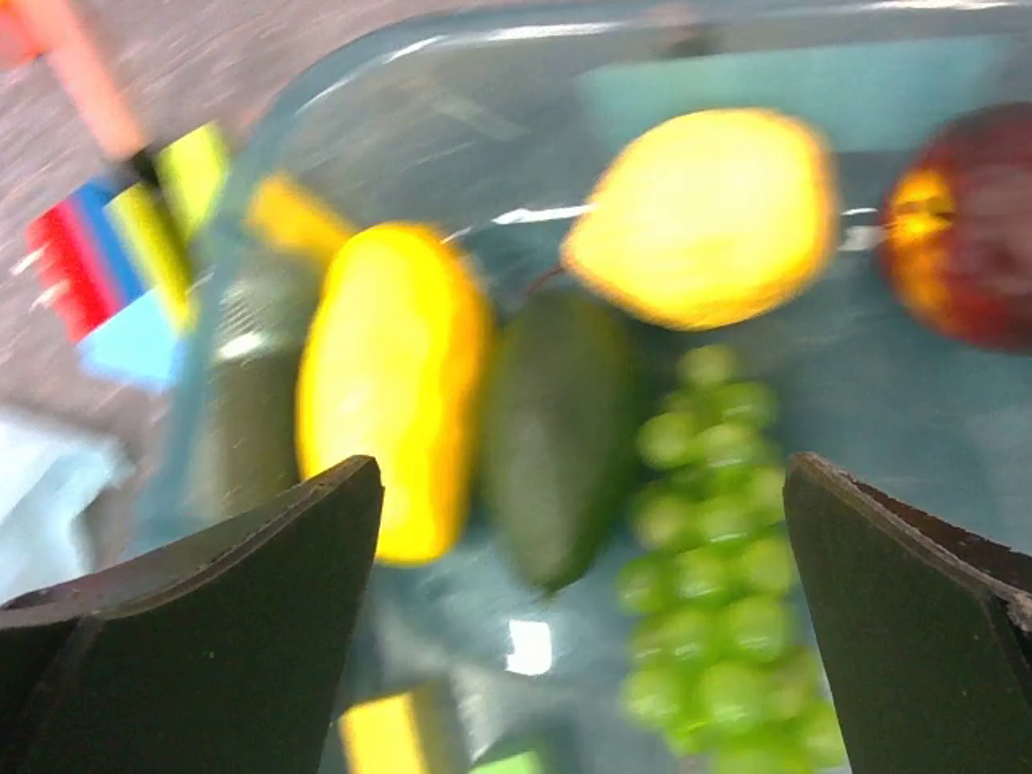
Q: In the photo, is the long yellow fruit at (392, 411) further right or further left than the dark green fruit at (553, 436)?
A: left
Q: In the picture, is the long yellow fruit at (392, 411) further left or further right than the lemon?
A: left
Q: Is the dark green fruit at (553, 436) less than 3 cm in width?
A: no
Q: Image question: is the dark green fruit at (553, 436) up or down from the lemon?
A: down
Q: Taking the lemon as the starting point, is the long yellow fruit at (392, 411) up or down in the frame?
A: down
Q: The lemon narrower than 20 cm?
A: yes
